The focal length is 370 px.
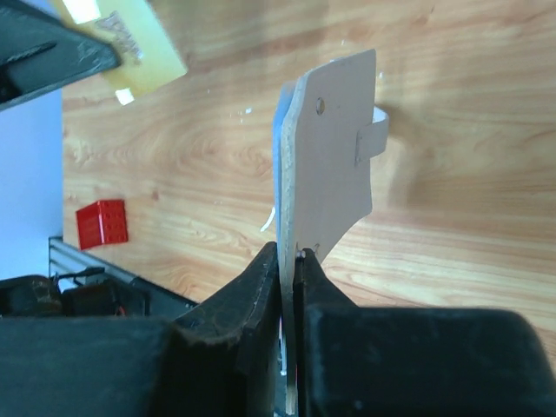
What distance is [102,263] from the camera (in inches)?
24.15

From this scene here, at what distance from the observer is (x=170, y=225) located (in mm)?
470

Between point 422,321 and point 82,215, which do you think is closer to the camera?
point 422,321

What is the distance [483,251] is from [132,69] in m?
0.26

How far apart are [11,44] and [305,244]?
228 mm

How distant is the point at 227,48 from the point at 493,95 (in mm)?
264

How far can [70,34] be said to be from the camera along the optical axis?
23.7 cm

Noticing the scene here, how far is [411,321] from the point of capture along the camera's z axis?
0.03m

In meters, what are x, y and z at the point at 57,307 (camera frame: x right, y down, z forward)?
(-0.276, 0.125, 0.486)

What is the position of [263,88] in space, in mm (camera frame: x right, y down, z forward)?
(-13, -112, 348)

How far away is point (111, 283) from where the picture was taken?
0.57m

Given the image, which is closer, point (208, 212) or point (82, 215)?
point (208, 212)

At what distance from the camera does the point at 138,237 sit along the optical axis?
0.53m

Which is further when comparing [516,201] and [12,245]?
[12,245]

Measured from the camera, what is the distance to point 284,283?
10.5 cm

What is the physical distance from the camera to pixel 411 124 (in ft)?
0.82

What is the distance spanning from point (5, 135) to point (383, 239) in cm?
73.9

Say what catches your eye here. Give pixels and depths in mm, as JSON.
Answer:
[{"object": "card holder", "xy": [330, 165], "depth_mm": 165}]
